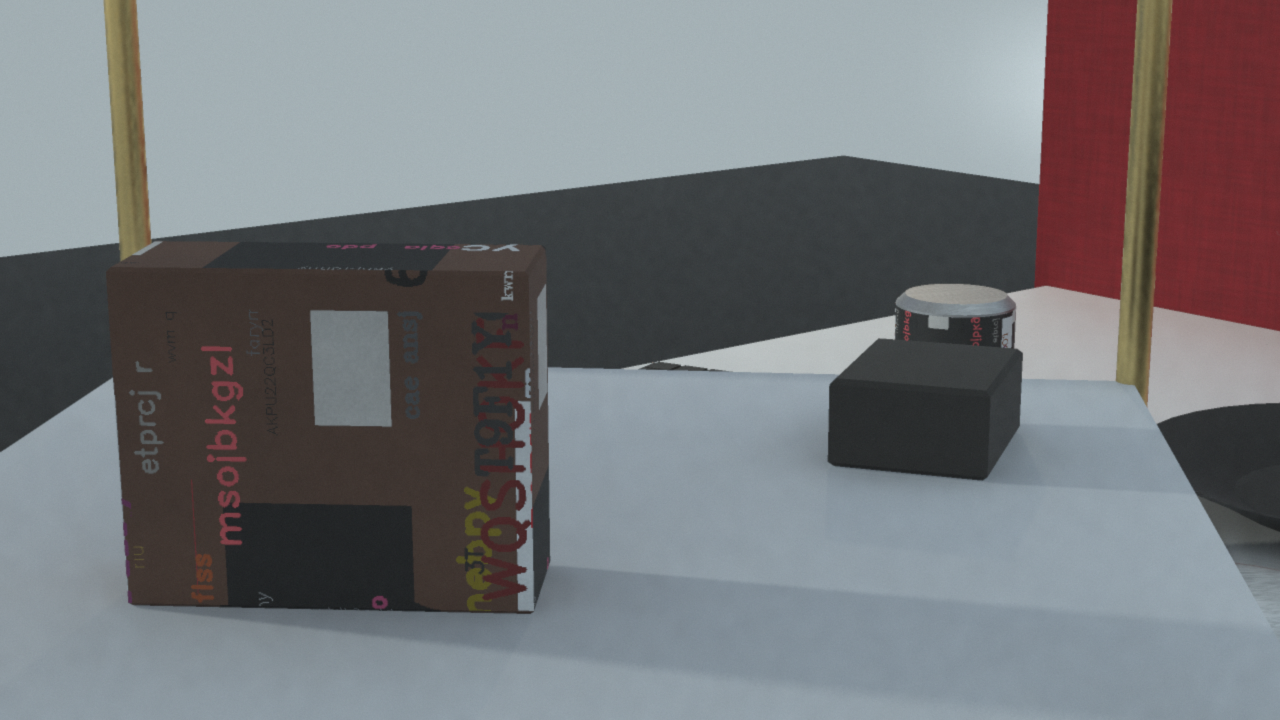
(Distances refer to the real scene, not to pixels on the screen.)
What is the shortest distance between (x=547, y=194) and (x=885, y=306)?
1.977 metres

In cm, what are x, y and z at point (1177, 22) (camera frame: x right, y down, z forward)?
(39.3, -24.7, 142.6)

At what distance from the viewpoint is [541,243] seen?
552.7 cm

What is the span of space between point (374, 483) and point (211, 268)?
5.2cm

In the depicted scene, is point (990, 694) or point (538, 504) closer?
point (990, 694)

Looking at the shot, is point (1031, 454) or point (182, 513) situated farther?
point (1031, 454)

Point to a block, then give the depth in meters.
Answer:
(925, 408), 0.475 meters

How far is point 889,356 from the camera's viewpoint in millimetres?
504

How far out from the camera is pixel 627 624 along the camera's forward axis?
38.3cm

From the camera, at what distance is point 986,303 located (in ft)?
2.787

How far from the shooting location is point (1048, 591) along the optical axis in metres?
0.401

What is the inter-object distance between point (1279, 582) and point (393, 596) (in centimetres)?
56.1

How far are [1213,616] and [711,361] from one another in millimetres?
929

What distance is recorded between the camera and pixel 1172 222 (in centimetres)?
145.5

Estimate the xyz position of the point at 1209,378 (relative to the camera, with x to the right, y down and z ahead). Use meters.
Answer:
(0.369, 0.012, 1.265)

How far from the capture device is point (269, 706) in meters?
0.345

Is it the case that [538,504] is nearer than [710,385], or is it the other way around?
[538,504]

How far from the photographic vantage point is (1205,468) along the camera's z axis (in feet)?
3.402
